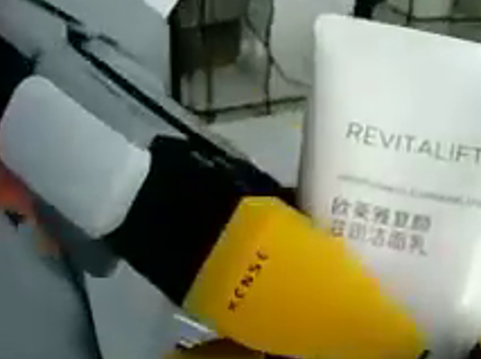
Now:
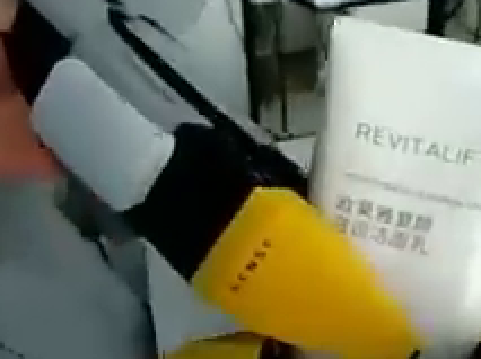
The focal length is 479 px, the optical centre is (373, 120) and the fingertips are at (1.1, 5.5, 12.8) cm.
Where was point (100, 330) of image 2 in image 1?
[49, 335]
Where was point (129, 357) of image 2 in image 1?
out of view
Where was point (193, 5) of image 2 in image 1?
[149, 16]
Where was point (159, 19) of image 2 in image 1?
[117, 37]
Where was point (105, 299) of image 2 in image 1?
[50, 302]
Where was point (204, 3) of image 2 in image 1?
[159, 16]
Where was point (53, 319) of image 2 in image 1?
out of view
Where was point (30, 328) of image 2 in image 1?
out of view
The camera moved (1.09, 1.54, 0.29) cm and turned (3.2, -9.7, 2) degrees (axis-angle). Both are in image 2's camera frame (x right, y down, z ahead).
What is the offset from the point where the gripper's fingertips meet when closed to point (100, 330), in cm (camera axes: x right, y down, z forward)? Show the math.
In image 1: (49, 335)
Lens distortion: too large to triangulate
Depth by eye: about 23.7 cm
Right of the camera: about -16.7 cm
Down from the camera: about 12.9 cm
Offset = (right, down, depth) - fingertips = (-16.7, 12.9, 23.7) - (1.1, 5.5, 12.8) = (-17.8, 7.4, 10.9) cm
Would closing now pinch that exact spot? no
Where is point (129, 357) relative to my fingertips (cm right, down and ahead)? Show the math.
In image 1: out of view, so can't triangulate
Depth by eye: about 22.5 cm
Right of the camera: about -14.0 cm
Down from the camera: about 13.7 cm
Offset = (right, down, depth) - fingertips = (-14.0, 13.7, 22.5) - (1.1, 5.5, 12.8) = (-15.1, 8.2, 9.7) cm
Would closing now pinch that exact spot? no
